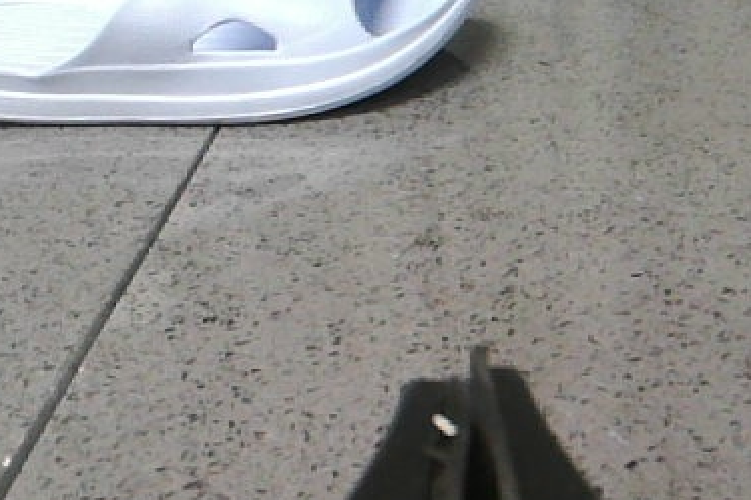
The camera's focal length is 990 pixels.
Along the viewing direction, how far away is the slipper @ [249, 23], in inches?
14
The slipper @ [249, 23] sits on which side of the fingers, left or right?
left
